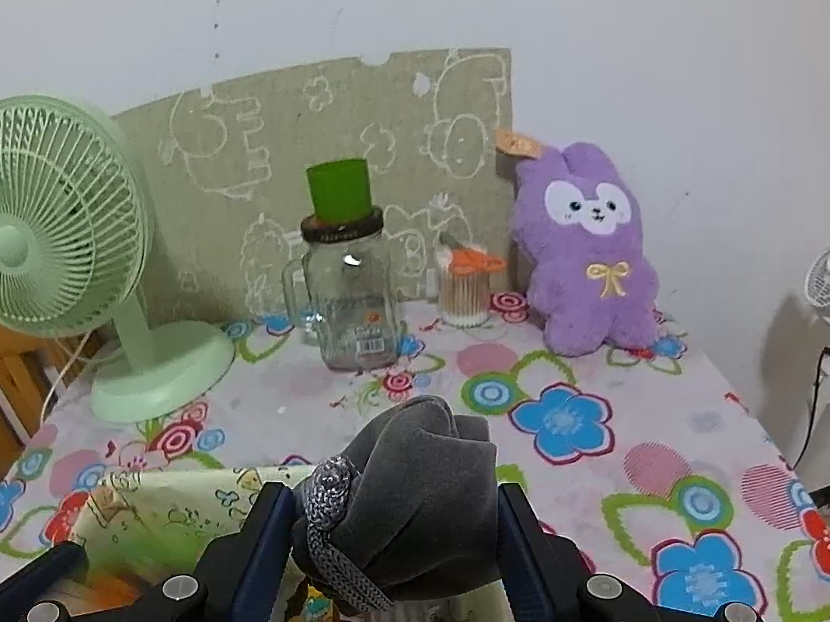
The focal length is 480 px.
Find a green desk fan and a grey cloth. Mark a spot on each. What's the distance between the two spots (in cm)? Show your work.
Green desk fan: pixel (43, 197), depth ≈ 25.9 cm
Grey cloth: pixel (418, 526), depth ≈ 10.4 cm
Difference across the image ≈ 30.1 cm
Depth difference = 25.9 - 10.4 = 15.5 cm
Straight-line distance = √(difference across the image² + depth difference²) = √(30.1² + 15.5²) = 33.9 cm
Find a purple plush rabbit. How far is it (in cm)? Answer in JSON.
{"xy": [573, 218], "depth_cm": 40.9}
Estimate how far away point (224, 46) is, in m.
0.392
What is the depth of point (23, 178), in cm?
24.7
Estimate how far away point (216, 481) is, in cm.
21.3
